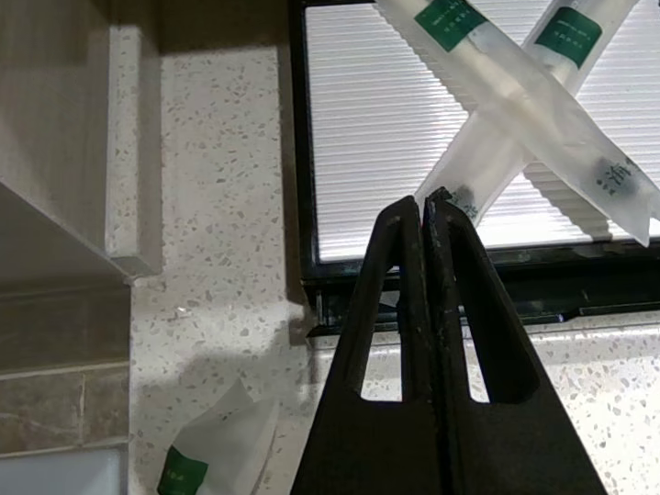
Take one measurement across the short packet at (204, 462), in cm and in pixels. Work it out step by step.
Physical size: about 4.7 cm
Edges: (170, 447), (258, 485)
Size in pixels = sqrt((258 - 170)^2 + (485 - 447)^2) = 96 px
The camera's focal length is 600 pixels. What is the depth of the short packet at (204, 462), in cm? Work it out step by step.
Depth = focal length * physical size / size in pixels = 600 * 4.7 / 96 = 29.4 cm
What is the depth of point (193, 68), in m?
0.391
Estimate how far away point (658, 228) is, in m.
0.287
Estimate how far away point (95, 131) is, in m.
0.303
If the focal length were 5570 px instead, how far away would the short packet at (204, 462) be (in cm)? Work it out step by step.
Depth = focal length * physical size / size in pixels = 5570 * 4.7 / 96 = 272.7 cm
